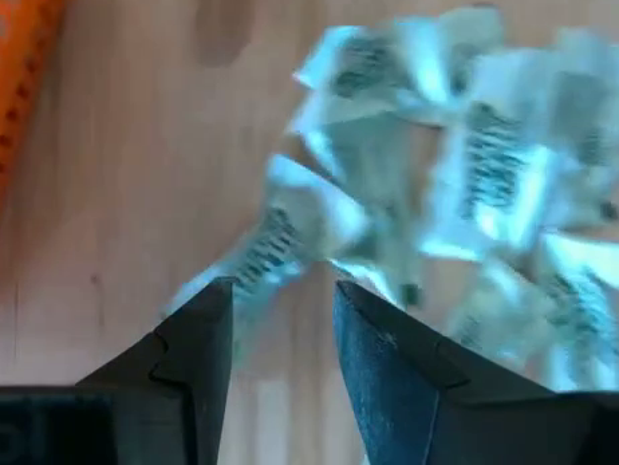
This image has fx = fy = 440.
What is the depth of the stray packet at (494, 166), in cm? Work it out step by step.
True size ≈ 6.3 cm
Opposite edges: (469, 258), (527, 48)
Size in pixels = √((527 − 469)² + (258 − 48)²) = 218 px
Distance = focal length × true size / size in pixels = 440 × 6.3 / 218 = 12.7 cm
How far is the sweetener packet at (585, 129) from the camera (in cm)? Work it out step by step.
True size ≈ 6.0 cm
Opposite edges: (559, 227), (610, 42)
Size in pixels = √((610 − 559)² + (227 − 42)²) = 192 px
Distance = focal length × true size / size in pixels = 440 × 6.0 / 192 = 13.8 cm
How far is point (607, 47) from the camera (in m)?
0.133
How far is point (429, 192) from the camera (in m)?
0.129
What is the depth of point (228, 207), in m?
0.128
